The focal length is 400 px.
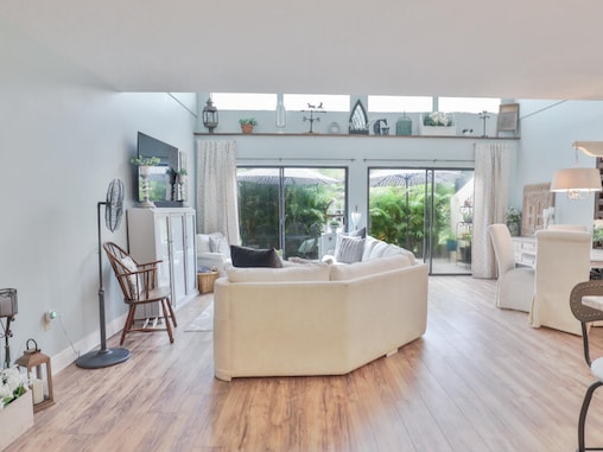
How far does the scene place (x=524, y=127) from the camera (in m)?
6.69

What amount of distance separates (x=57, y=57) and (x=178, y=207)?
266 cm

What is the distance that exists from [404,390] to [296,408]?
30.1 inches

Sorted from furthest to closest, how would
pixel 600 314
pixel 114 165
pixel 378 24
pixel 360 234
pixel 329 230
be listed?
pixel 329 230 > pixel 360 234 > pixel 114 165 > pixel 378 24 > pixel 600 314

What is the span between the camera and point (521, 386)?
106 inches

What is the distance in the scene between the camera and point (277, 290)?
112 inches

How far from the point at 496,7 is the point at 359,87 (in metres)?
1.64

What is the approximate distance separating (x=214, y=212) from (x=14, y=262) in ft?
14.1

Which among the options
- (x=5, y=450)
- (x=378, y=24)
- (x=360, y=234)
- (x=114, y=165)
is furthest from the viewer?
(x=360, y=234)

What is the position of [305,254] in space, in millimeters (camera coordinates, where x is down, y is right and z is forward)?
(519, 87, 7171)

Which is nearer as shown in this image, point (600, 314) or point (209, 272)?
point (600, 314)

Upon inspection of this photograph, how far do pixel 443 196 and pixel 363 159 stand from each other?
1.60 meters

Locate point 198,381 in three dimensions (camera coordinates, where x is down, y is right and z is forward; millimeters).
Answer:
(1137, -744, 2919)

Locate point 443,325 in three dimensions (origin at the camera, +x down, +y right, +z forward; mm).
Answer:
(1069, 1524, 4148)

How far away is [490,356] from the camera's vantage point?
10.7 ft

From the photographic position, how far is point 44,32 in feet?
9.13

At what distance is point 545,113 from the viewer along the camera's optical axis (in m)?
6.06

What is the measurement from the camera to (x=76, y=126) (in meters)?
3.43

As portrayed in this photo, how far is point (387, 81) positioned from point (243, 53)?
4.39 feet

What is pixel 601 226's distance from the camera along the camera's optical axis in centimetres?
421

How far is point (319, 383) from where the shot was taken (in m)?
2.82

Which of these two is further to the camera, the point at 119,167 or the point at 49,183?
the point at 119,167

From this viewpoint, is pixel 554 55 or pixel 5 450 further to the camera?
pixel 554 55
